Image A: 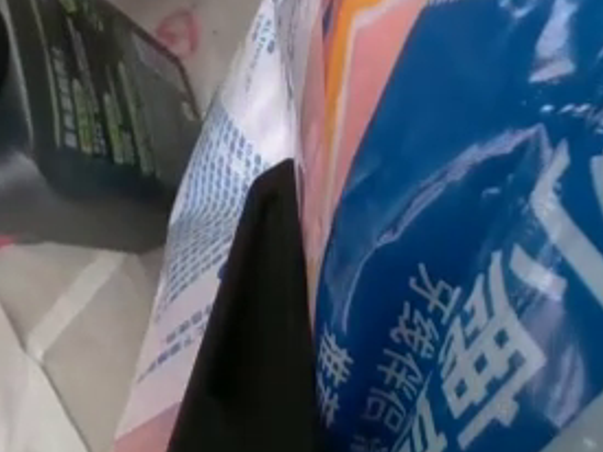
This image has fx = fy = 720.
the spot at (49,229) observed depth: 173 millimeters
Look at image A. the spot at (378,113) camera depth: 74 millimeters
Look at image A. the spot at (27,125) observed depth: 141 millimeters
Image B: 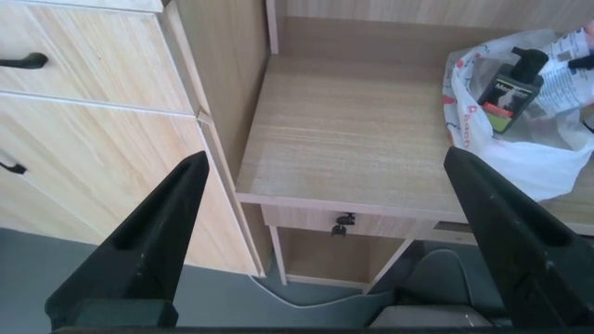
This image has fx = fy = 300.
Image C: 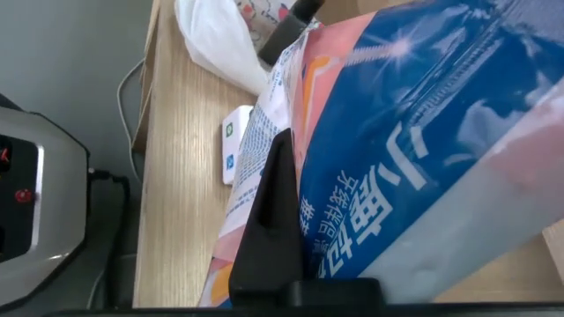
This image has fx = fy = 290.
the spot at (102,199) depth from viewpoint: 909 millimeters
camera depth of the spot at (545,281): 282 millimeters
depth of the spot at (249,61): 398 millimeters
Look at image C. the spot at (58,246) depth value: 667 millimeters
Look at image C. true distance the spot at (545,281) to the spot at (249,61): 414 millimeters
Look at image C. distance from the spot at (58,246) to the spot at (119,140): 424 millimeters
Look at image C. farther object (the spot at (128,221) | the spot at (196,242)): the spot at (128,221)
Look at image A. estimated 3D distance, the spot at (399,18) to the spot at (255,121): 49 millimeters
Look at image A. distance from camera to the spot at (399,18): 74 millimeters
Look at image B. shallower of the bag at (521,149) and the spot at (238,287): the bag at (521,149)
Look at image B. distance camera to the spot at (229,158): 482 millimeters
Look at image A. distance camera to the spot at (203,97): 230 millimeters
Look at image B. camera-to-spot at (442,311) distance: 995 millimeters
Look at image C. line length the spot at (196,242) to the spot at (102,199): 745 millimeters
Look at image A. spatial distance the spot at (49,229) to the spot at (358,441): 119 millimeters
